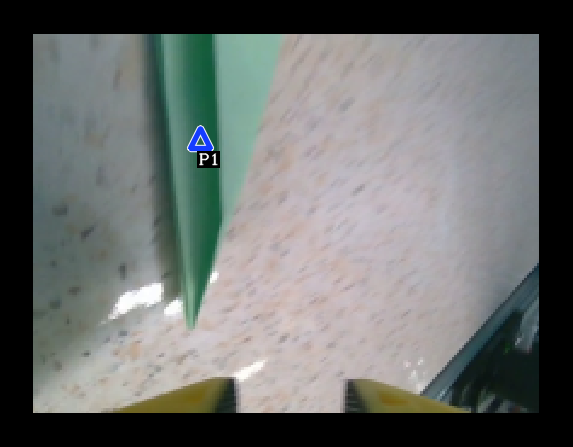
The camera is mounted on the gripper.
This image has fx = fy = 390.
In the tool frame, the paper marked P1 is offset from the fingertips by 25 mm to the left, 54 mm up and 39 mm forward.
